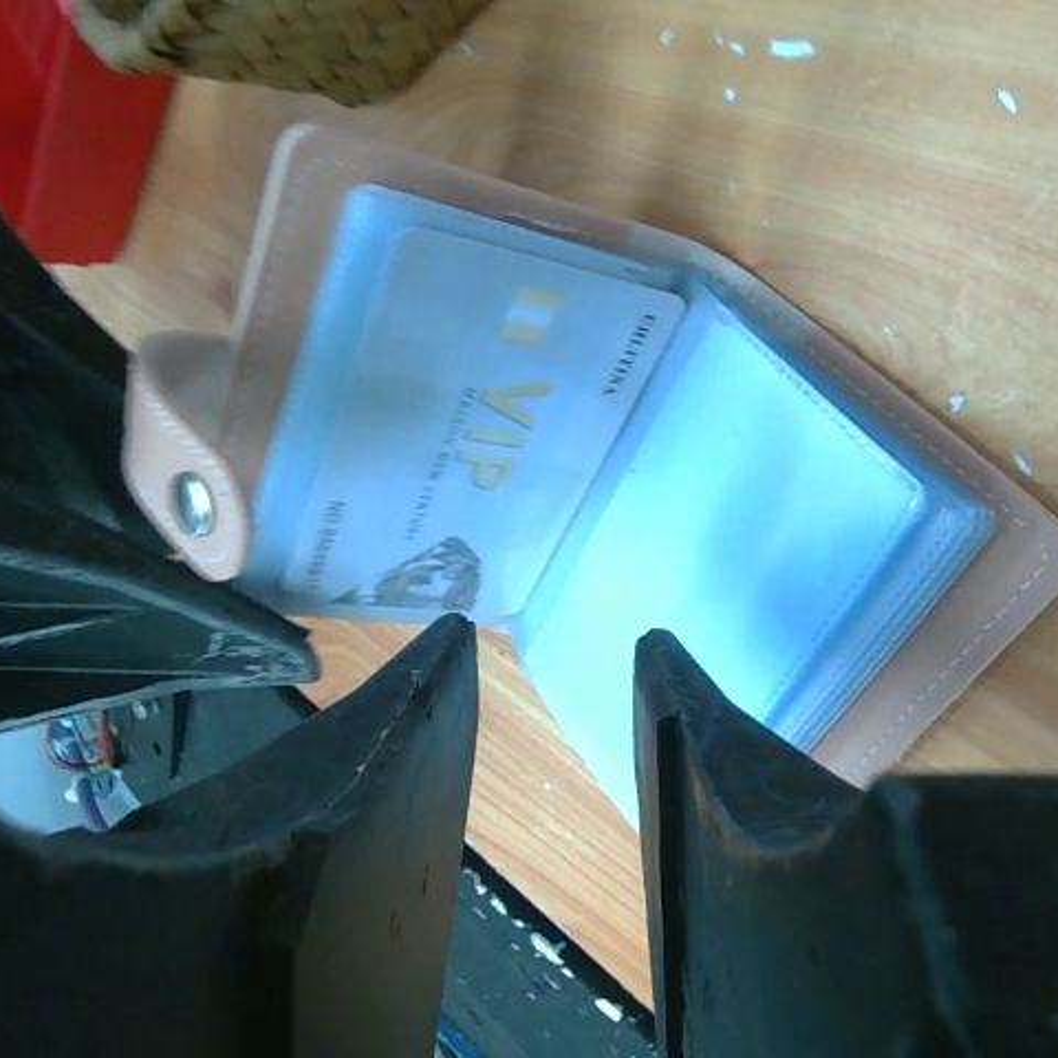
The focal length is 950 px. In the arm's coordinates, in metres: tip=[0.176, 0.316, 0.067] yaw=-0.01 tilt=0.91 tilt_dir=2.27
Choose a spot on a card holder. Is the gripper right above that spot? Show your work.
Card holder: pixel (752, 508)
Spot straight below the gripper: (677, 588)
Error right in the picture ≈ 0.015 m
Error up in the picture ≈ 0.017 m
Picture right, in the arm's axes = (cos(yaw), sin(yaw)) = (cos(-0.01), sin(-0.01)) = (1.000, -0.010)
Picture up, in the arm's axes = (-sin(yaw), cos(yaw)) = (0.010, 1.000)
Move = error right × picture right + error up × picture up = 0.015 × (1.000, -0.010) + 0.017 × (0.010, 1.000) = (0.015, 0.017) m
New position = tip + move = (0.176, 0.316) + (0.015, 0.017) = (0.191, 0.333) m
Length of the move = √(0.015² + 0.017²) = 0.023 m
Lined up (within 0.02 m)? 0.023 ≥ 0.02, so no
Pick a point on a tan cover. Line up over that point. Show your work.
Tan cover: pixel (206, 386)
Spot straight below the gripper: (677, 588)
Error right in the picture ≈ -0.035 m
Error up in the picture ≈ 0.040 m
Picture right, in the arm's axes = (cos(yaw), sin(yaw)) = (cos(-0.01), sin(-0.01)) = (1.000, -0.010)
Picture up, in the arm's axes = (-sin(yaw), cos(yaw)) = (0.010, 1.000)
Move = error right × picture right + error up × picture up = -0.035 × (1.000, -0.010) + 0.040 × (0.010, 1.000) = (-0.035, 0.040) m
New position = tip + move = (0.176, 0.316) + (-0.035, 0.040) = (0.141, 0.356) m
Length of the move = √((-0.035)² + 0.040²) = 0.053 m
Already lined up (within 0.02 m)? 0.053 ≥ 0.02, so no
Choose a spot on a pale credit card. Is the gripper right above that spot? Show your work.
Pale credit card: pixel (512, 347)
Spot straight below the gripper: (677, 588)
Error right in the picture ≈ -0.009 m
Error up in the picture ≈ 0.045 m
Picture right, in the arm's axes = (cos(yaw), sin(yaw)) = (cos(-0.01), sin(-0.01)) = (1.000, -0.010)
Picture up, in the arm's axes = (-sin(yaw), cos(yaw)) = (0.010, 1.000)
Move = error right × picture right + error up × picture up = -0.009 × (1.000, -0.010) + 0.045 × (0.010, 1.000) = (-0.009, 0.045) m
New position = tip + move = (0.176, 0.316) + (-0.009, 0.045) = (0.167, 0.361) m
Length of the move = √((-0.009)² + 0.045²) = 0.046 m
Lined up (within 0.02 m)? 0.046 ≥ 0.02, so no
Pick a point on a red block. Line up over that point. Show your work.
Red block: pixel (58, 120)
Spot straight below the gripper: (677, 588)
Error right in the picture ≈ -0.211 m
Error up in the picture ≈ 0.105 m
Picture right, in the arm's axes = (cos(yaw), sin(yaw)) = (cos(-0.01), sin(-0.01)) = (1.000, -0.010)
Picture up, in the arm's axes = (-sin(yaw), cos(yaw)) = (0.010, 1.000)
Move = error right × picture right + error up × picture up = -0.211 × (1.000, -0.010) + 0.105 × (0.010, 1.000) = (-0.210, 0.107) m
New position = tip + move = (0.176, 0.316) + (-0.210, 0.107) = (-0.034, 0.423) m
Length of the move = √((-0.210)² + 0.107²) = 0.236 m
Already lined up (within 0.02 m)? 0.236 ≥ 0.02, so no
